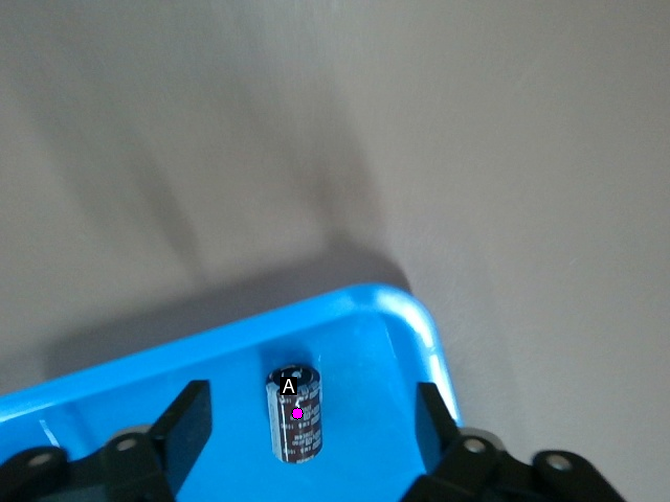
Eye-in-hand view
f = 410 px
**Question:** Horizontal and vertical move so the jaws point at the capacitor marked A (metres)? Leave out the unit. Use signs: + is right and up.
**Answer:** (-0.012, -0.027)

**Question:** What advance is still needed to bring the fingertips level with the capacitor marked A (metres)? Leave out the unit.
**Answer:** 0.051

